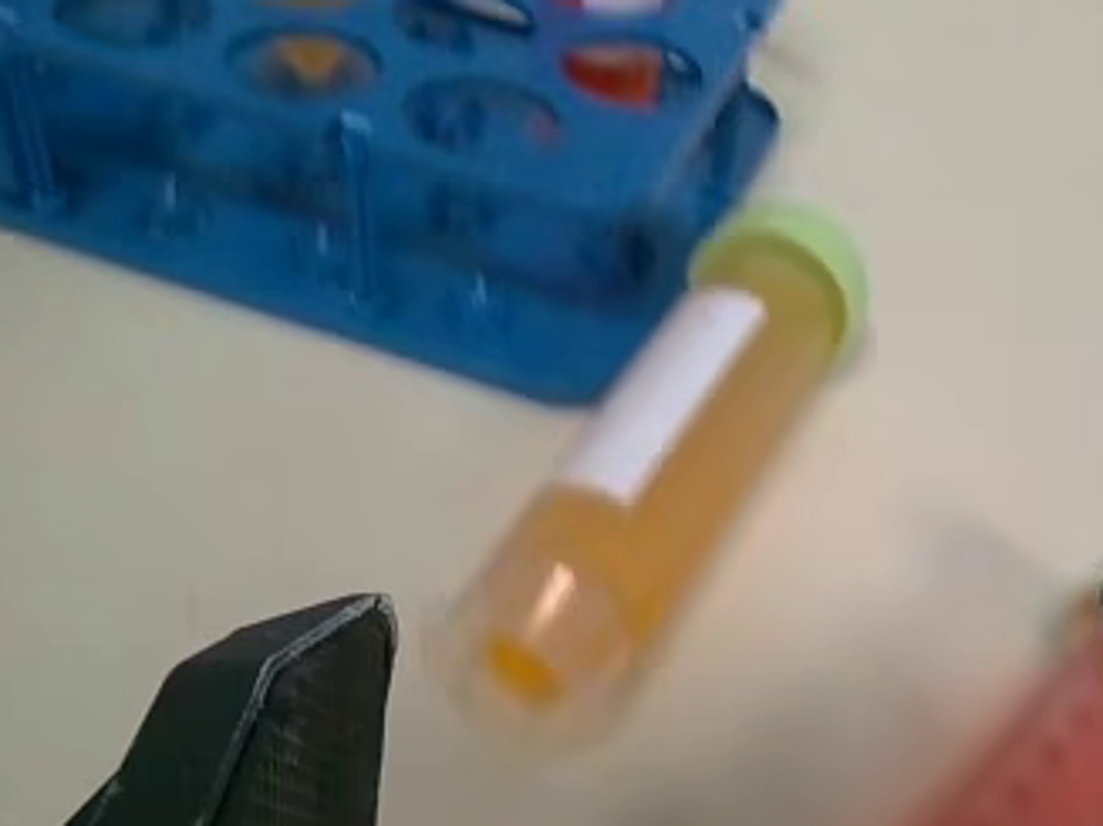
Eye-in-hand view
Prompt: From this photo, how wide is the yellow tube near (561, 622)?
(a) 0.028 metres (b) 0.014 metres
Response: a

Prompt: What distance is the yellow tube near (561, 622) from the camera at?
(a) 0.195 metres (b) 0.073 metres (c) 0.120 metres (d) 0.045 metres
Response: a

